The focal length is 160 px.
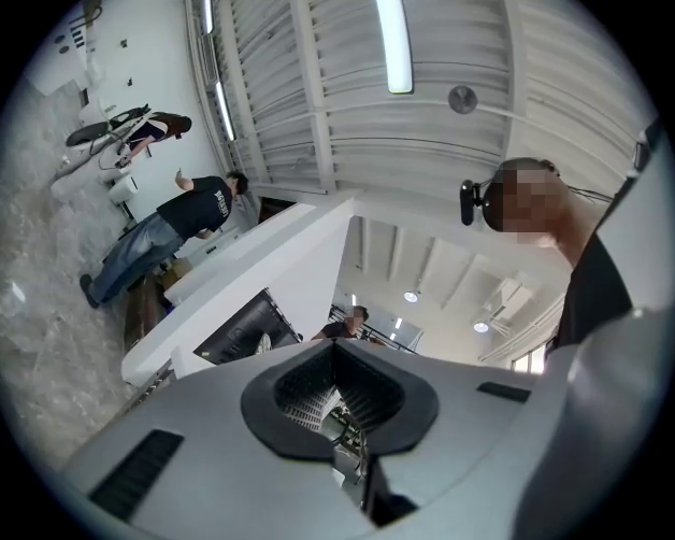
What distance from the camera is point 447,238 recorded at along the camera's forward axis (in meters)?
1.373

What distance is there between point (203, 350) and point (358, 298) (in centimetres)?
727.9

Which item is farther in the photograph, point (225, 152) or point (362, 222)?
point (362, 222)

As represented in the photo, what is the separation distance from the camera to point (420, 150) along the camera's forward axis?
1.201 meters

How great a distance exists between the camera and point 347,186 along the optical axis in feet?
6.522

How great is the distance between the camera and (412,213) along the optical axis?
1.449 m

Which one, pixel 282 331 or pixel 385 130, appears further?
pixel 282 331

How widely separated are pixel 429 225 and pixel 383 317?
282.50 inches

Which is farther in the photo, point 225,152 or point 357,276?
point 357,276

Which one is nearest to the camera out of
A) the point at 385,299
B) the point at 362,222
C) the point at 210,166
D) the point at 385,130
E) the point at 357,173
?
the point at 385,130

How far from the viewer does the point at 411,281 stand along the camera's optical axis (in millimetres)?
6862

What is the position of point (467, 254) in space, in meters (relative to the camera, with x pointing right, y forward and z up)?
(4.168, 4.434, 0.462)

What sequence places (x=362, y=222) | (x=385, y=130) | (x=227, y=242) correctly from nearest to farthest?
(x=385, y=130) < (x=227, y=242) < (x=362, y=222)

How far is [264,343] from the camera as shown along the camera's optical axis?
147.9cm

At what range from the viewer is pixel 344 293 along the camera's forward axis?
8.613 meters

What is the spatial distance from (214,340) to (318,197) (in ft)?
6.554

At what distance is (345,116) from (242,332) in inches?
98.62

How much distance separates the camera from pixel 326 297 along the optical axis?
390.0cm

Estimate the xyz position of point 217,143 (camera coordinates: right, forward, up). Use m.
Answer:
(-2.687, 2.519, 2.822)

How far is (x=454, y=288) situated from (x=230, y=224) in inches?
307.14

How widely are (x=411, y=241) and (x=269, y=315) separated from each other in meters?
5.643

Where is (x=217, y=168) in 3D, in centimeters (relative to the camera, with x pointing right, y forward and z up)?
(-286.0, 291.4, 241.1)

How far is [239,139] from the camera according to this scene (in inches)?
87.12
